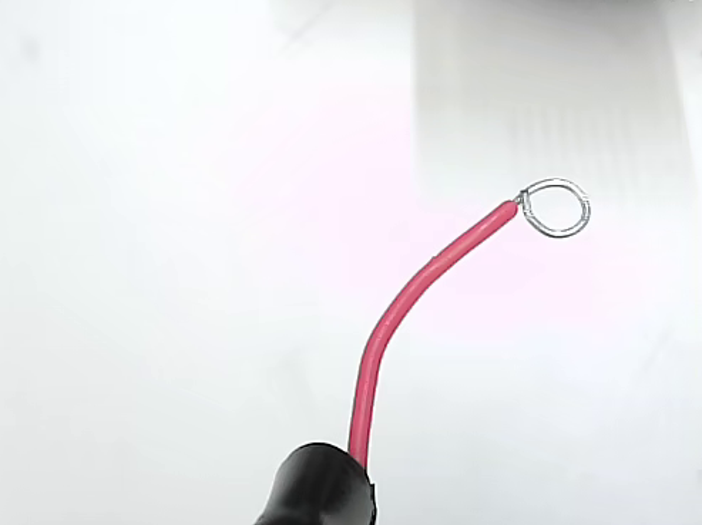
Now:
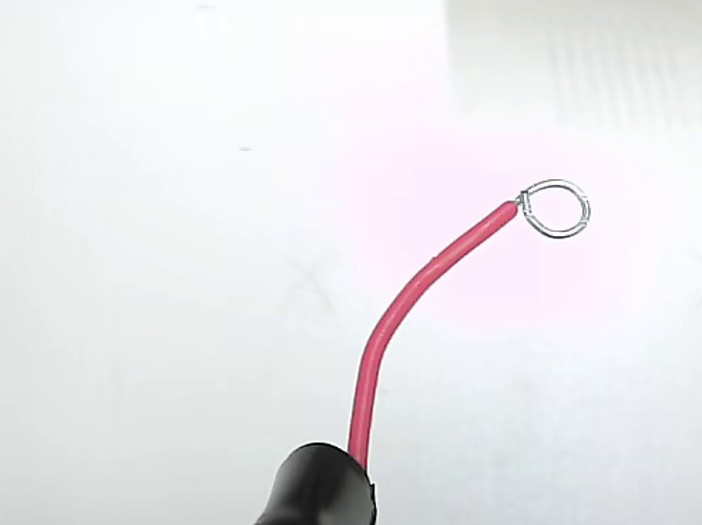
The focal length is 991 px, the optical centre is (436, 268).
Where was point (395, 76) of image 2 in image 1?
[368, 158]
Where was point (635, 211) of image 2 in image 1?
[587, 281]
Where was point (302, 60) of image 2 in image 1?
[284, 145]
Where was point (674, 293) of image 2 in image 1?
[621, 357]
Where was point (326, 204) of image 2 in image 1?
[306, 282]
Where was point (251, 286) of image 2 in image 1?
[240, 358]
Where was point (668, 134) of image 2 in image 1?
[621, 205]
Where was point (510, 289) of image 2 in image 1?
[469, 358]
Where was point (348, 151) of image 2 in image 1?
[325, 232]
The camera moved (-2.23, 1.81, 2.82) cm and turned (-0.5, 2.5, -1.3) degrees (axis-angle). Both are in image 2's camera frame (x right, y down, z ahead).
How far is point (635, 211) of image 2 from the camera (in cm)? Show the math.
In image 1: (587, 281)
Lens distortion: small
Corrected for the turn = (587, 281) rotated by (0.5, -2.5, 1.3) degrees = (543, 275)
Parallax in x = 543 - 635 = -92 px
Pixels from centre = 543 - 436 = 107 px
Depth = (focal length · move right - pixels from centre · move ahead) / parallax = (991 · (-2.23) - 107 · 2.82) / (-92) = (-2209.93 - 301.74) / (-92) = -2511.67 / (-92) = 27.3 cm
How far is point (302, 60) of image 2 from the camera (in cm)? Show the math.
In image 1: (284, 145)
Lens distortion: too large to triangulate
Estimated depth ≈ 28.4 cm
